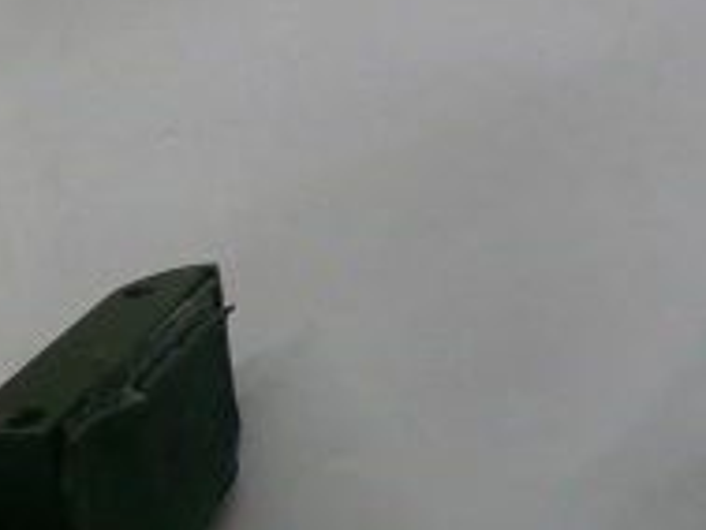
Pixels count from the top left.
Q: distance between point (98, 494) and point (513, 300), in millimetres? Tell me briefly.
About 62 millimeters apart.
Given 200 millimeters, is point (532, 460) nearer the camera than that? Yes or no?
Yes.
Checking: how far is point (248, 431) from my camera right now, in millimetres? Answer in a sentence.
The depth is 108 millimeters.
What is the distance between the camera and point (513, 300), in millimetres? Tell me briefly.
Somewhere near 113 millimeters.
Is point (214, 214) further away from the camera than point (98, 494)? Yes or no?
Yes.
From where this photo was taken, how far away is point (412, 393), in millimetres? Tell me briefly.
108 millimeters from the camera.
